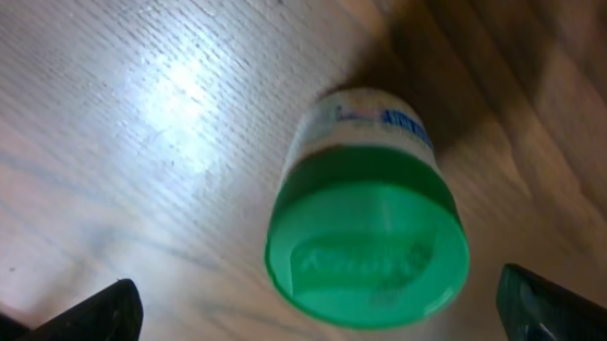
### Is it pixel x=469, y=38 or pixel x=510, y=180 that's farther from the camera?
Pixel x=510, y=180 is the farther one.

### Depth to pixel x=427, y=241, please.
Somewhere near 0.104 meters.

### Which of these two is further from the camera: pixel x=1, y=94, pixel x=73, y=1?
Pixel x=1, y=94, by depth.

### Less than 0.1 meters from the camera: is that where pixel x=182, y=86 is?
No.

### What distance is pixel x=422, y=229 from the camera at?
Looks like 0.103 meters.

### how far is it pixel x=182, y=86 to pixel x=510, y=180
Best guess: 0.176 meters.

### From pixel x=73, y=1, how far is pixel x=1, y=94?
Estimated: 0.077 meters.

